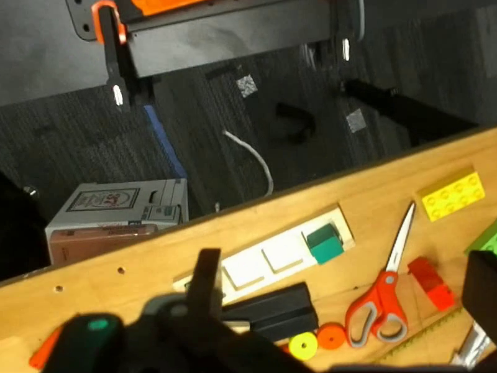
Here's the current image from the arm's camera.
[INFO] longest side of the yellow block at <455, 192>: 66 mm
